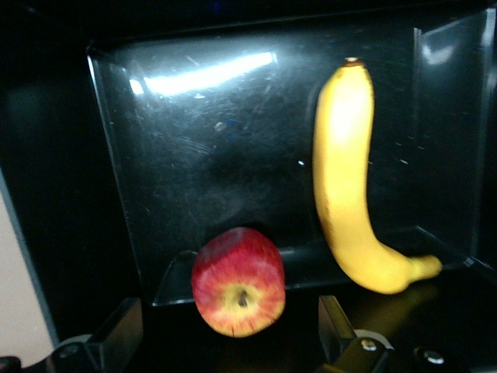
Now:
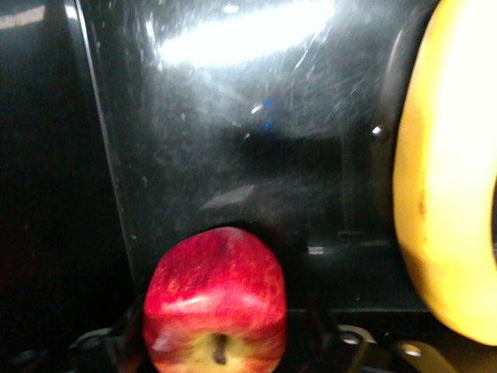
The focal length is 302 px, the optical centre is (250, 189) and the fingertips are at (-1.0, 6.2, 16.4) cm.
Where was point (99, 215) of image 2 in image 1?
[121, 238]
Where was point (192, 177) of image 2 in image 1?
[182, 205]
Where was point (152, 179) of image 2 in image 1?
[153, 209]
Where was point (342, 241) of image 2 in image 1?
[292, 243]
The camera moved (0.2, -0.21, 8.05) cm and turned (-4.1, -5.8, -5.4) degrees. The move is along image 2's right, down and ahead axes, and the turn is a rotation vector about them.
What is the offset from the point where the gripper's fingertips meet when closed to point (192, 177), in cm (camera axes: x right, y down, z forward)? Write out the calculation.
Match in image 1: (182, 205)
Lens distortion: small
Without the rotation = (182, 205) rotated by (4.1, 5.8, 5.4) degrees = (213, 178)
Disparity in x = 213 - 192 = 21 px
Pixels from centre = 213 - 250 = -37 px
Depth = (focal length * move right - pixels from centre * move ahead) / disparity = (302 * 0.2 - (-37) * 8.05) / 21 = (60.4 - (-297.85)) / 21 = 358.25 / 21 = 17.1 cm
Right of the camera = (x - centre x) * depth / focal length = (192 - 250) * 17.1 / 302 = -3.3 cm
Down from the camera = (y - centre y) * depth / focal length = (177 - 189) * 17.1 / 302 = -0.7 cm
Offset = (right, down, depth) - fingertips = (-3.3, -0.7, 17.1) - (-1.0, 6.2, 16.4) = (-2.3, -6.9, 0.7) cm
Would the fingertips close on that exact spot? no
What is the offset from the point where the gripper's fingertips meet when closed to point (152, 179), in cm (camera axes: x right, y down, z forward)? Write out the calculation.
Match in image 1: (153, 209)
Lens distortion: small
Without the rotation = (153, 209) rotated by (4.1, 5.8, 5.4) degrees = (185, 180)
Disparity in x = 185 - 152 = 33 px
Pixels from centre = 185 - 250 = -65 px
Depth = (focal length * move right - pixels from centre * move ahead) / disparity = (302 * 0.2 - (-65) * 8.05) / 33 = (60.4 - (-523.25)) / 33 = 583.65 / 33 = 17.7 cm
Right of the camera = (x - centre x) * depth / focal length = (152 - 250) * 17.7 / 302 = -5.7 cm
Down from the camera = (y - centre y) * depth / focal length = (179 - 189) * 17.7 / 302 = -0.6 cm
Offset = (right, down, depth) - fingertips = (-5.7, -0.6, 17.7) - (-1.0, 6.2, 16.4) = (-4.7, -6.8, 1.3) cm
Would the fingertips close on that exact spot? no
